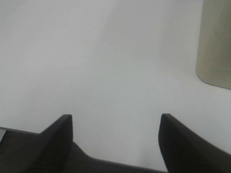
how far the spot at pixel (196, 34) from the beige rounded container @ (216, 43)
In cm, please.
16.8
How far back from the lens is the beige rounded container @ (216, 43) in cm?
30.4
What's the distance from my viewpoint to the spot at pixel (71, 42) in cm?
45.2
